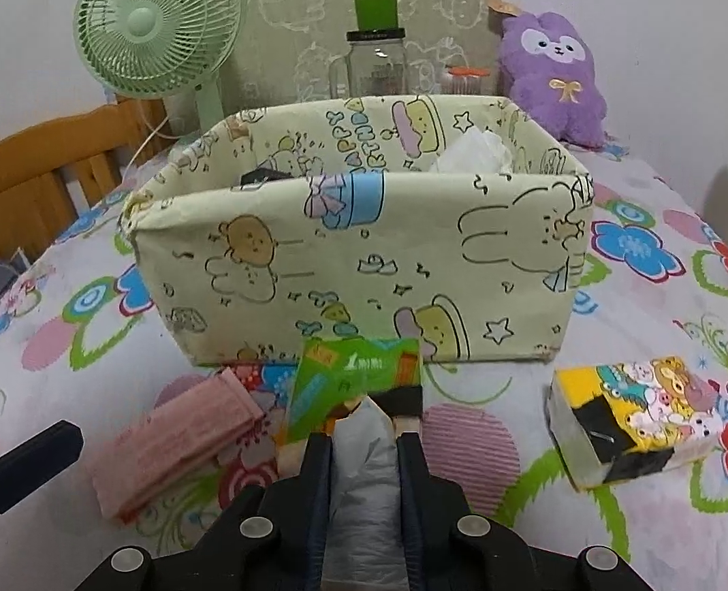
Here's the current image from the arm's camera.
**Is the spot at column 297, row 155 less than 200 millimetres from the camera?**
No

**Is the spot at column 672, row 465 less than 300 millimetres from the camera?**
Yes

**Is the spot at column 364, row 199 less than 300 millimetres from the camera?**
Yes

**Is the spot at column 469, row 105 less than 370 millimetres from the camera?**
Yes

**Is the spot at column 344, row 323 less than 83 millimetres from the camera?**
No

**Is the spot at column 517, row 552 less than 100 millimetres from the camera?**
Yes

